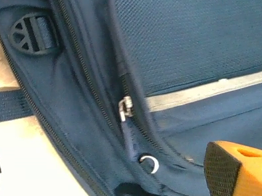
Could you tell me how far to the left or right the dark plastic buckle at x=29, y=33 is from the fingers? In millimetres, please.
left 49mm

to reach the student bag at x=206, y=22 do the jaws go right? Answer yes or no.
yes

In the gripper frame, how far must I translate up or down so I'm aligned with the student bag at x=206, y=22? In millimetres, please.
up 11mm

What forward distance along the tool axis separates the fingertips from the dark plastic buckle at x=29, y=33? In millimetres, please.
104mm

Along the gripper's pointing direction, how far is the fingertip plane from the student bag at x=206, y=22? In millimetres, please.
121mm

